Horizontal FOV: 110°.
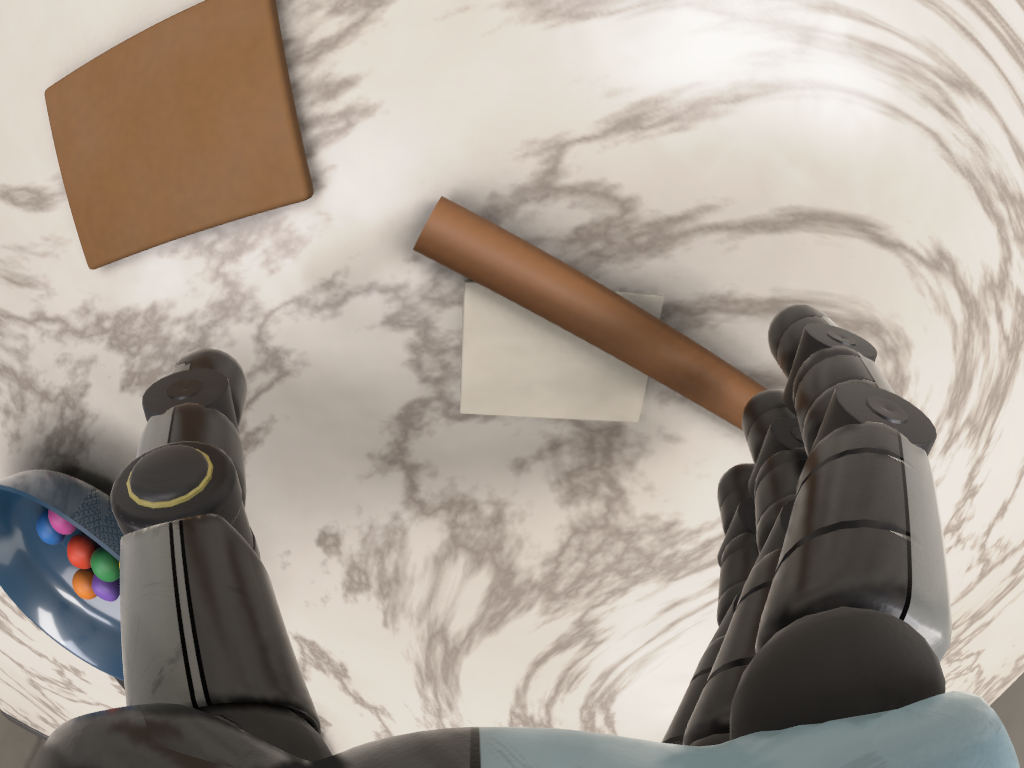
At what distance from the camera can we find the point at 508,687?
1.133 feet

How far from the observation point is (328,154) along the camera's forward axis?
0.178 m

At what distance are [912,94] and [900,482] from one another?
20.7 centimetres

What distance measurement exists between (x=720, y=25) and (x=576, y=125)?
7.0cm

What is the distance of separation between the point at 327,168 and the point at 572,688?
367mm

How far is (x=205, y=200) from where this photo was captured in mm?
174

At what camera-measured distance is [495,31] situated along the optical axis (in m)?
0.159

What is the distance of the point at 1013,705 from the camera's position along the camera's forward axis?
139.9cm

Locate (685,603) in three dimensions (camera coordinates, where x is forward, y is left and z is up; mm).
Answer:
(301, -108, -137)

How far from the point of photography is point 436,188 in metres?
0.186

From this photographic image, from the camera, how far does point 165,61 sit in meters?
0.146

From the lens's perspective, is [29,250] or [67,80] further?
[29,250]

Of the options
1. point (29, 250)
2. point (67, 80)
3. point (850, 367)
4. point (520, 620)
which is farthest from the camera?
point (520, 620)

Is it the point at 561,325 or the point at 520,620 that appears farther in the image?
the point at 520,620

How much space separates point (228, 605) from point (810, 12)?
9.98 inches

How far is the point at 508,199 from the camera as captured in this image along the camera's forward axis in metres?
0.189

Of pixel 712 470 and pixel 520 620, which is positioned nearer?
pixel 712 470

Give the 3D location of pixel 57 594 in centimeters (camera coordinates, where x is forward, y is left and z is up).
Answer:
(27.6, 34.3, -15.9)

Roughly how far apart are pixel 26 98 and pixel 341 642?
14.59 inches

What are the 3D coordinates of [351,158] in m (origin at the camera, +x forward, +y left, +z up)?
(0.180, 0.060, 0.084)

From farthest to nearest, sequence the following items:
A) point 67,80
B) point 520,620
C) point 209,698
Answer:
point 520,620, point 67,80, point 209,698

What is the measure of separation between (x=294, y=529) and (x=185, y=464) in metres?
0.195

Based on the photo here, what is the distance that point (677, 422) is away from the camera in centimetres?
23.6
